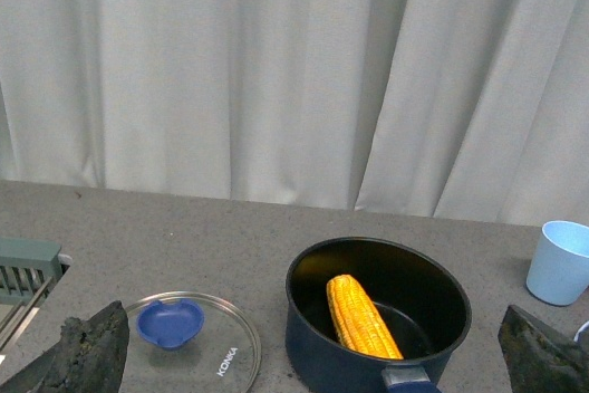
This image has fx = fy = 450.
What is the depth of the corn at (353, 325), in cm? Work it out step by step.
Physical span ≈ 4.4 cm
Edge pixels: (338, 335), (378, 312)
Span in the image = √((378 − 338)² + (335 − 312)²) = 46 px
Distance = focal length × physical span ÷ span in the image = 450 × 4.4 ÷ 46 = 43.0 cm
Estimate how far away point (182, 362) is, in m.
0.439
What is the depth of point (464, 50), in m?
0.583
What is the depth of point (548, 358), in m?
0.082
